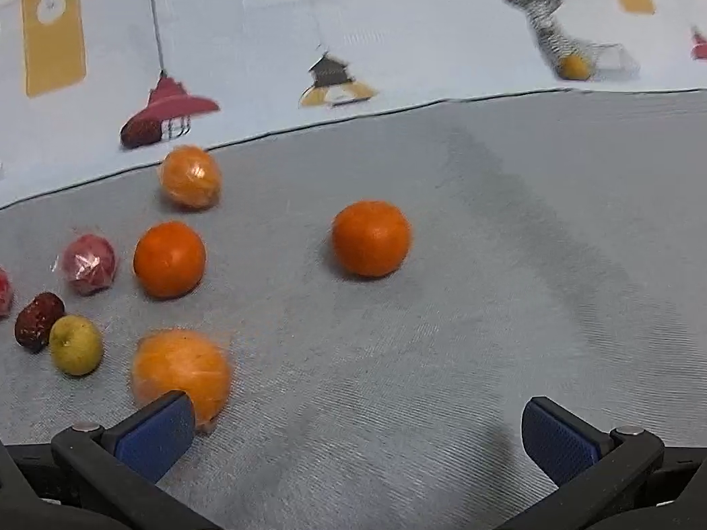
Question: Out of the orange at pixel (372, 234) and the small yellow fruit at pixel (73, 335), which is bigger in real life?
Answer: The orange.

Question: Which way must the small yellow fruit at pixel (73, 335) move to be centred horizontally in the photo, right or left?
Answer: Right.

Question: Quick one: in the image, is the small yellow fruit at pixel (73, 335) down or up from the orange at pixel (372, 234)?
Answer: Down.

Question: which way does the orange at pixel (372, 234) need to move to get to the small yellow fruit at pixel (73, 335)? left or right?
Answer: Left.

